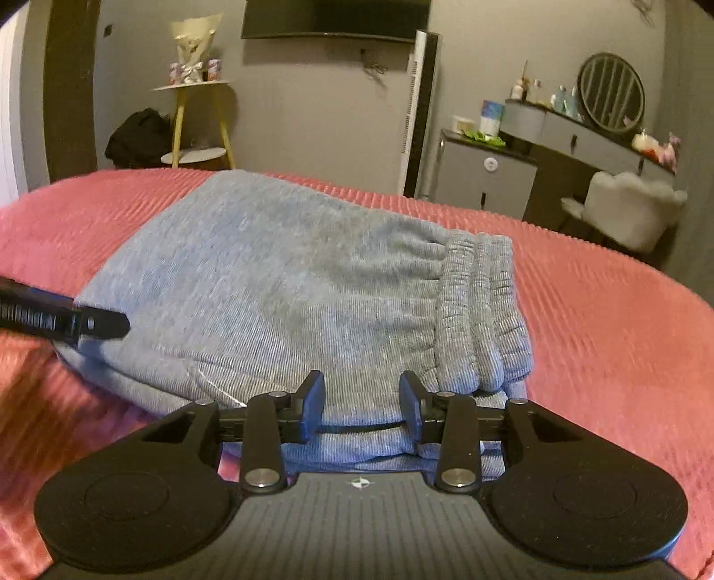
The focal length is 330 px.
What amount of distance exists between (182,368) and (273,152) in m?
1.84

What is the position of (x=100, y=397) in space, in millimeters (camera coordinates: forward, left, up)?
(176, 186, -63)

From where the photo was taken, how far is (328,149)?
1.68 meters

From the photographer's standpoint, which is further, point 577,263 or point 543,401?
point 577,263

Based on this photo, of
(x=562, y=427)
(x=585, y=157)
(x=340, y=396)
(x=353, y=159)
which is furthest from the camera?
(x=353, y=159)

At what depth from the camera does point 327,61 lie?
1.40 metres

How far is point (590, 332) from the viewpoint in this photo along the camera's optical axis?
302 millimetres

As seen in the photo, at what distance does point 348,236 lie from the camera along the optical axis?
0.922 feet

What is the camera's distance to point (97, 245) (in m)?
0.33

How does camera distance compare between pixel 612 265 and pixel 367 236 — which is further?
pixel 612 265

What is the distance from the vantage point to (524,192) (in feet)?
4.04

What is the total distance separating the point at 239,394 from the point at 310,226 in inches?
6.93

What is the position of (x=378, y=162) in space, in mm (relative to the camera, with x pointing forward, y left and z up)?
(1694, -84, 791)

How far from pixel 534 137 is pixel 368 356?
1365 millimetres

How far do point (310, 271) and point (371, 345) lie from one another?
8.6 centimetres

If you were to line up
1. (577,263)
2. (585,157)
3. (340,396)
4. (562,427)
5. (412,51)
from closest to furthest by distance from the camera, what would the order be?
(562,427)
(340,396)
(577,263)
(585,157)
(412,51)

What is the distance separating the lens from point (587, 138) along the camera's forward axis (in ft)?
3.36

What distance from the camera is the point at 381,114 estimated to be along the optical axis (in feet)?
5.07

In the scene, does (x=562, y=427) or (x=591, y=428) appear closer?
(x=562, y=427)

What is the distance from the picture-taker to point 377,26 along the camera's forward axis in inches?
46.53

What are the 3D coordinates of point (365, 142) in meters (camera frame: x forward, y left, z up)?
(1.643, -0.014, 0.888)

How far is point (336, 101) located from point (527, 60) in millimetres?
1018

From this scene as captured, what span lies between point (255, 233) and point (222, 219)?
0.04 meters
